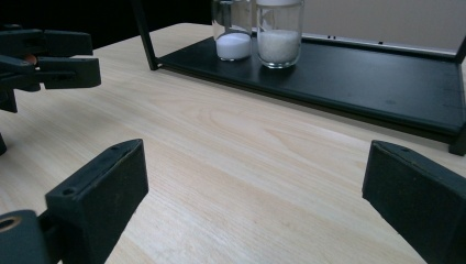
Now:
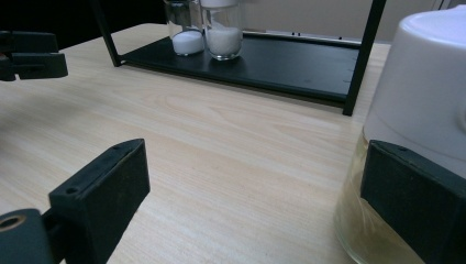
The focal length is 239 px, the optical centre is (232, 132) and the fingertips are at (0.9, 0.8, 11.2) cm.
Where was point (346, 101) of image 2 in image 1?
[460, 136]
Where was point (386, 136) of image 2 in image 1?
out of view
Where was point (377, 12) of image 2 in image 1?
out of view
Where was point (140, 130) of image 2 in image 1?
[181, 155]
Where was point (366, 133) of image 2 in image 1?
out of view
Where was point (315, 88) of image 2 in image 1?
[405, 113]
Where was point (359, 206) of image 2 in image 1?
out of view
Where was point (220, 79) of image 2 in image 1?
[274, 93]
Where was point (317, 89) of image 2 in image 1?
[407, 115]
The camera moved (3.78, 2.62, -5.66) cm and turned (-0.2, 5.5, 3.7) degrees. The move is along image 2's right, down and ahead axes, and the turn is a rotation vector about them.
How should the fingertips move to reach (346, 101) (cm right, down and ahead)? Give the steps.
Match in image 1: (460, 136)
Lens distortion: small
With the camera's turn undone = (460, 136) rotated by (0.2, -5.5, -3.7) degrees = (420, 122)
Shift in x = 420 - 346 = 74 px
Pixels from centre = 420 - 232 = 188 px
Depth = (focal length * move right - pixels from centre * move ahead) / shift = (239 * 3.78 - 188 * (-5.66)) / 74 = (903.42 - (-1064.08)) / 74 = 1967.5 / 74 = 26.6 cm
Right of the camera: about 12.8 cm
Down from the camera: about -3.5 cm
Offset = (right, down, depth) - fingertips = (12.8, -3.5, 26.6) - (0.9, 0.8, 11.2) = (11.9, -4.3, 15.4) cm
Between the fingers? no
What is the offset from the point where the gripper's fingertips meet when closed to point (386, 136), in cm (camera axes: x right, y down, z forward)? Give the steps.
Match in image 1: out of view, so can't triangulate
Depth: about 8.8 cm
Right of the camera = (x - centre x) * depth / focal length = (386 - 232) * 8.8 / 239 = 5.7 cm
Down from the camera = (y - centre y) * depth / focal length = (136 - 132) * 8.8 / 239 = 0.1 cm
Offset = (right, down, depth) - fingertips = (5.7, 0.1, 8.8) - (0.9, 0.8, 11.2) = (4.8, -0.7, -2.4) cm
Between the fingers? maybe
